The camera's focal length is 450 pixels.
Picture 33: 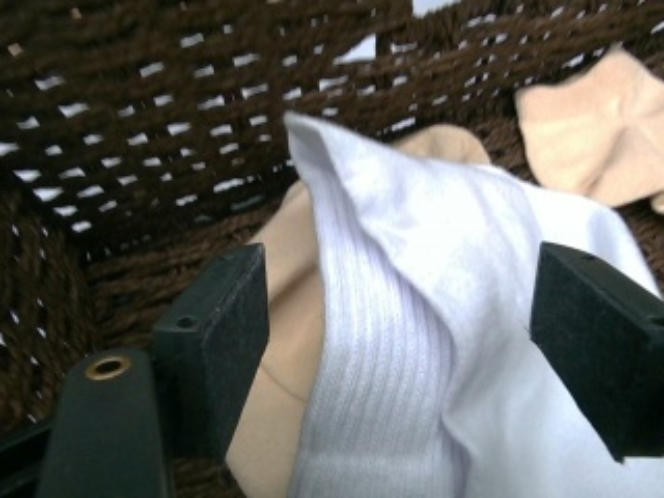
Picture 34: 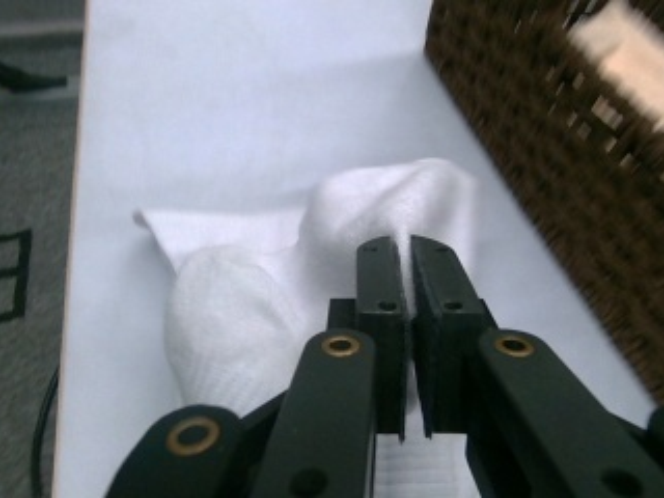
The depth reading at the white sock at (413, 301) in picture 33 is 107 millimeters.
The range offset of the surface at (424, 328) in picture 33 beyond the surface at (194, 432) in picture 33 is 32 millimeters.
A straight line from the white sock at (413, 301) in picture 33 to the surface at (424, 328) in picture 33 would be 7 millimeters long.
